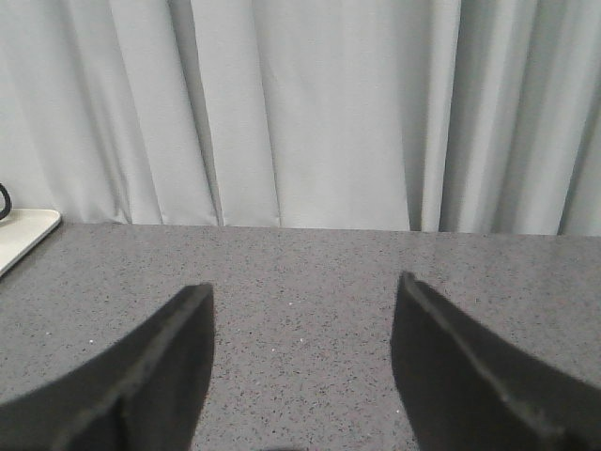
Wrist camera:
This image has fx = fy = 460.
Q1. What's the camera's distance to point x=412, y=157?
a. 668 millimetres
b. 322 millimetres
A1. a

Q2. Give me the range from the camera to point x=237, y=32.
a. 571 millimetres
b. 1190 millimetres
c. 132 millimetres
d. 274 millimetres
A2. a

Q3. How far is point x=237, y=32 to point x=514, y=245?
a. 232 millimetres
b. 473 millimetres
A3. b

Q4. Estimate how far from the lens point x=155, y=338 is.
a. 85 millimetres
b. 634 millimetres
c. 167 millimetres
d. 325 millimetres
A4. a

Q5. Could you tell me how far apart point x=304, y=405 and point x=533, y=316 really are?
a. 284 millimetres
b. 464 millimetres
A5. a

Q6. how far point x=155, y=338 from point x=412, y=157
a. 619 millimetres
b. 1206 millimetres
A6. a

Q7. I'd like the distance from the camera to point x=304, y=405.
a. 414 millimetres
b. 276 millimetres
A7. a

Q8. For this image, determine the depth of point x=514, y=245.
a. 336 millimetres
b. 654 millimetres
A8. b

